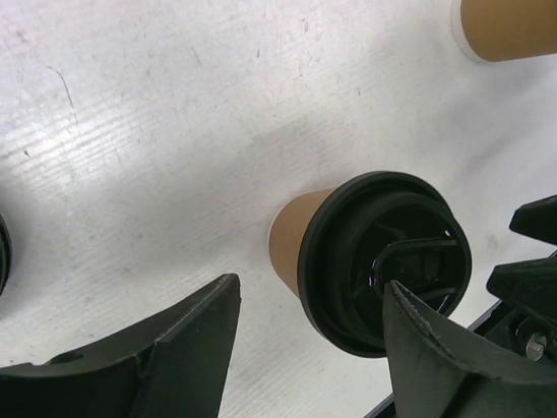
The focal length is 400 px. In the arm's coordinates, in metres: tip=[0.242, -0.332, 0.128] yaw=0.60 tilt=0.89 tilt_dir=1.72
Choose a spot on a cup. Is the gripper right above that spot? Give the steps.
Cup: at (382, 228)
Spot straight below the gripper: (290, 277)
Offset right in the image ≈ 0.034 m
Offset up in the image ≈ 0.021 m
Image right, in the arm's axes = (cos(yaw), sin(yaw)) = (cos(0.60), sin(0.60)) = (0.825, 0.565)
Image up, in the arm's axes = (-sin(yaw), cos(yaw)) = (-0.565, 0.825)
Move = offset right × image right + offset up × image up = 0.034 × (0.825, 0.565) + 0.021 × (-0.565, 0.825) = (0.016, 0.037) m
Goal = tip + move = (0.242, -0.332) + (0.016, 0.037) = (0.258, -0.295) m
Distance to move = √(0.016² + 0.037²) = 0.040 m
Lined up (within 0.02 m)? 0.040 ≥ 0.02, so no
